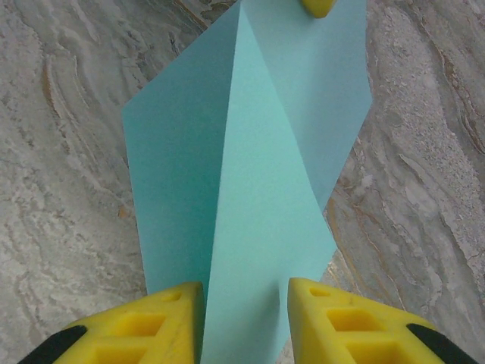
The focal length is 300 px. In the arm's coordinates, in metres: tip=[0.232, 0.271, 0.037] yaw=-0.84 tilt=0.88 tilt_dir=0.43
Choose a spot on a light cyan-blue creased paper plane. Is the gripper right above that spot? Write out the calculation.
Light cyan-blue creased paper plane: at (241, 134)
Where the gripper would land: (246, 294)
Gap right in the picture ~ -0.007 m
Gap up in the picture ~ 0.046 m
Picture right, in the arm's axes = (cos(yaw), sin(yaw)) = (cos(-0.84), sin(-0.84)) = (0.667, -0.745)
Picture up, in the arm's axes = (-sin(yaw), cos(yaw)) = (0.745, 0.667)
Move = gap right * picture right + gap up * picture up = -0.007 * (0.667, -0.745) + 0.046 * (0.745, 0.667) = (0.030, 0.036) m
Goal = tip + move = (0.232, 0.271) + (0.030, 0.036) = (0.262, 0.307) m
Distance to move = sqrt(0.030**2 + 0.036**2) = 0.047 m
Lined up (within 0.02 m)? 0.047 >= 0.02, so no
